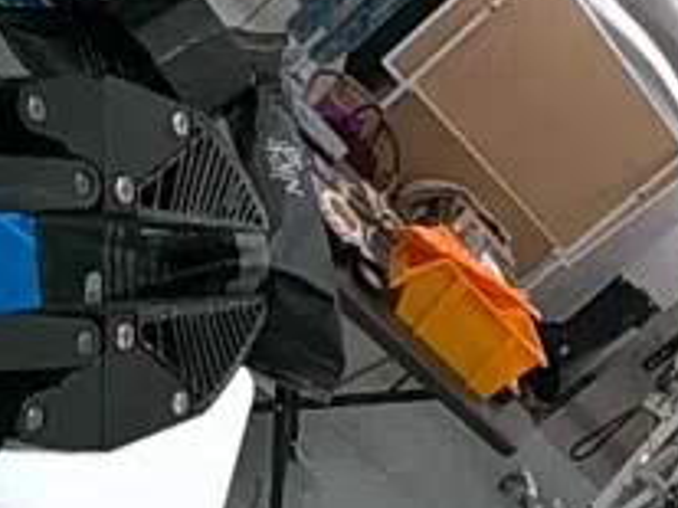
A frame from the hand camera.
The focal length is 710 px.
> How much is the distance from the point at x=594, y=126 to the point at x=499, y=80? In feet, please. No need to be exact. Write numbers in words.
two feet
> Can you estimate how far the point at x=456, y=31 is from the point at x=325, y=132? In feet, please. No need to be exact. Write numbers in words.
six feet
> camera to the point at x=594, y=126 distance pls
In feet, please. No need to be exact. Write numbers in words.
eleven feet
> At what distance from the camera does the point at x=499, y=80 appear? In feet, please. No need to be exact. Write numbers in words.
eleven feet
> What's the distance to the point at x=456, y=31 from the camera position? In feet, please. No need to be exact. Write numbers in words.
eleven feet
> The point at x=659, y=172 vs the point at x=325, y=132, which is nearer the lens?
the point at x=325, y=132
